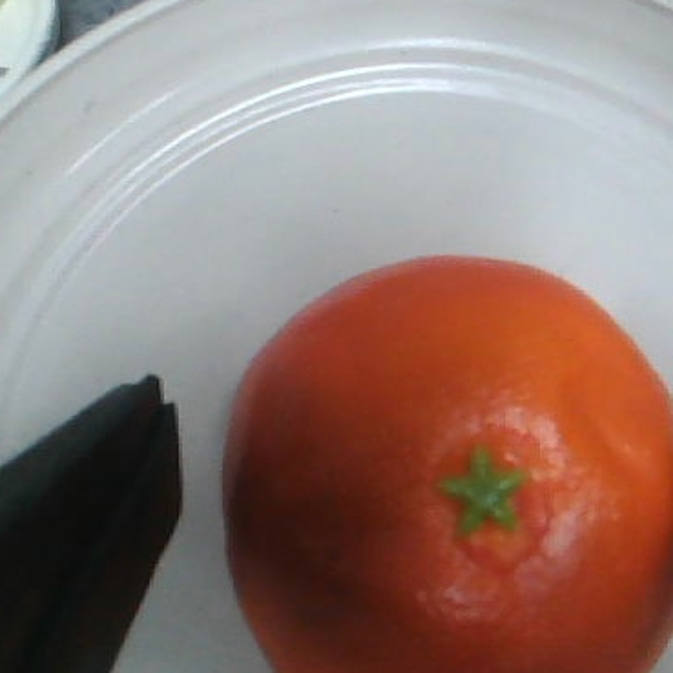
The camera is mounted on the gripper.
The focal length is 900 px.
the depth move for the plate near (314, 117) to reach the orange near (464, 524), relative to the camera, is closer
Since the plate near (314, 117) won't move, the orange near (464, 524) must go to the left in the image to meet it.
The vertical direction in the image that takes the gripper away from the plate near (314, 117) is down.
